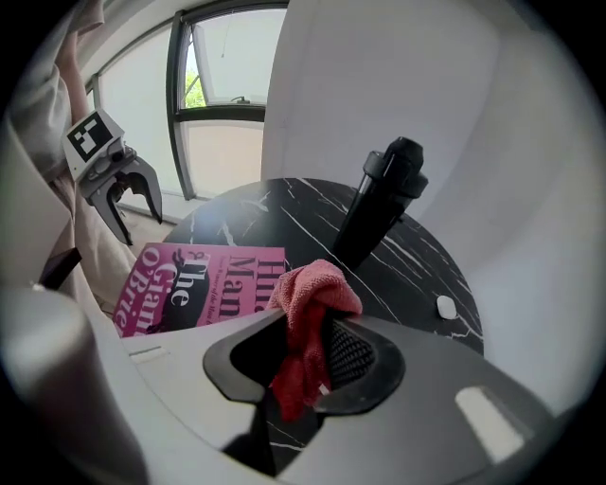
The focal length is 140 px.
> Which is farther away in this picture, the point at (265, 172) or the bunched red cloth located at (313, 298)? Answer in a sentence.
The point at (265, 172) is the farther one.
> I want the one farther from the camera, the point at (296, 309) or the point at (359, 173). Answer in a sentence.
I'd go with the point at (359, 173).
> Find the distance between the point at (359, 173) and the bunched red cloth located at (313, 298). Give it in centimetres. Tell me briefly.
approx 75.7 centimetres
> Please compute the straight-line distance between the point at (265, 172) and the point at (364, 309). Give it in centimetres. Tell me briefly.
78.2 centimetres or so.
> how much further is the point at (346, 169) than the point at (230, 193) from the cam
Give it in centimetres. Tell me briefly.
Just about 31.5 centimetres.
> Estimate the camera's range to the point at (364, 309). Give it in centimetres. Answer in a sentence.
The camera is 21.1 centimetres from the point at (364, 309).
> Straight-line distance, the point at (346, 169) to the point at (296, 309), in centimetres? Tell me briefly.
Around 74.8 centimetres.
